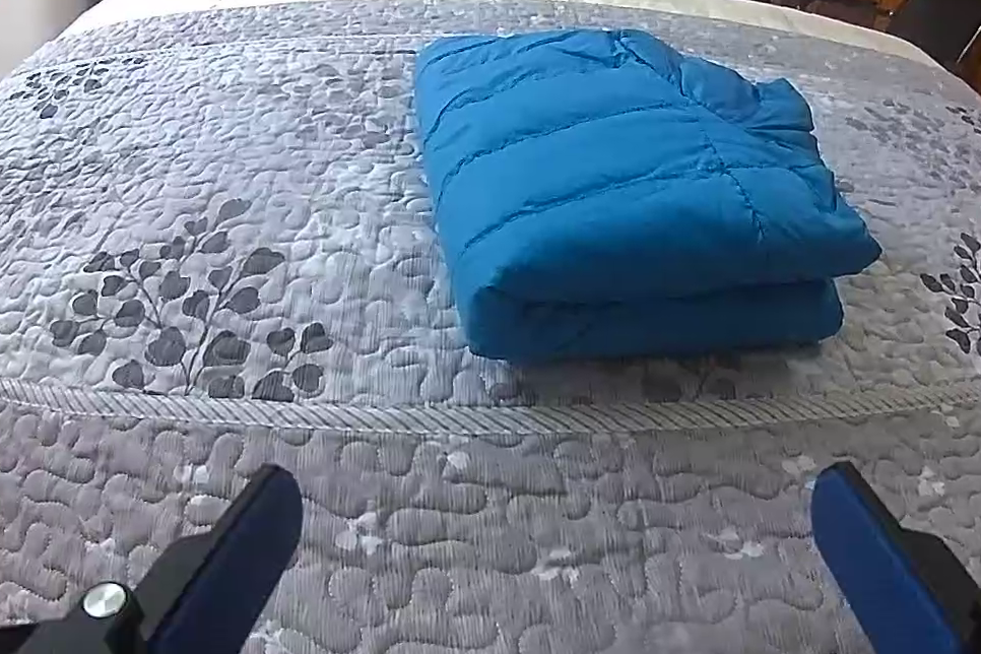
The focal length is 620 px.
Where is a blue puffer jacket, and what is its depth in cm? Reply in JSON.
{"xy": [625, 193], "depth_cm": 28.8}
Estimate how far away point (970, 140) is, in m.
0.641
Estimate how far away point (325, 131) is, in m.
0.444
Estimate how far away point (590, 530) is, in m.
0.249
